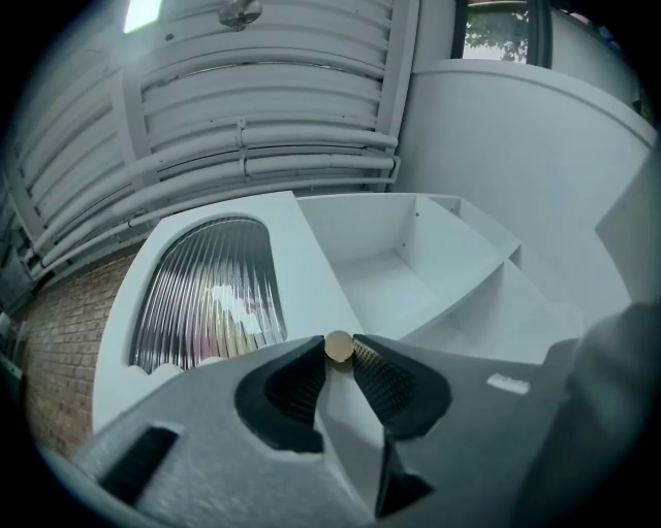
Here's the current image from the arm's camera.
Is it the point at (233, 198) or the knob @ (340, 345) that's closer to the camera? knob @ (340, 345)
Is it the point at (318, 224) or the point at (412, 206) that's closer to the camera? point at (318, 224)
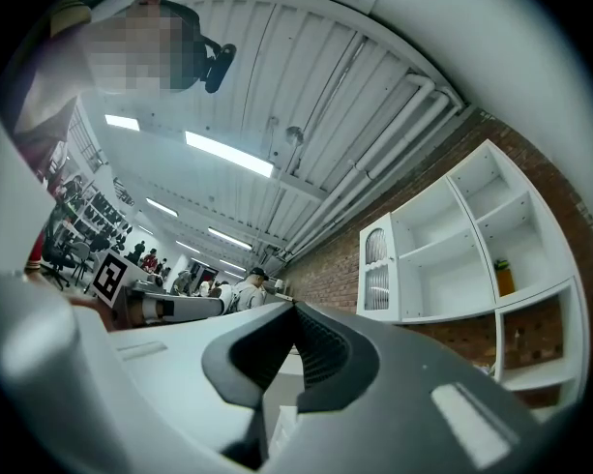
Is it the cabinet door @ (376, 271) or the point at (335, 288) that's closer to the camera? cabinet door @ (376, 271)
Is it the point at (229, 246) or the point at (294, 270) that's closer to the camera? point at (294, 270)
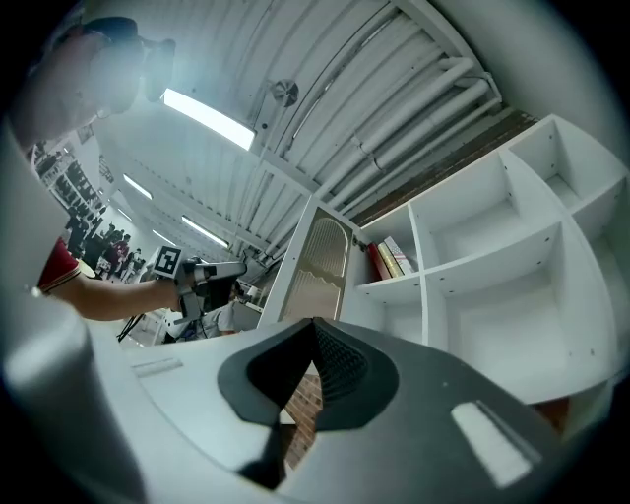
Is it the point at (390, 232) or the door @ (320, 257) that's closer to the camera? door @ (320, 257)
Is it the point at (207, 210) or the point at (263, 121) that's closer to the camera? point at (263, 121)
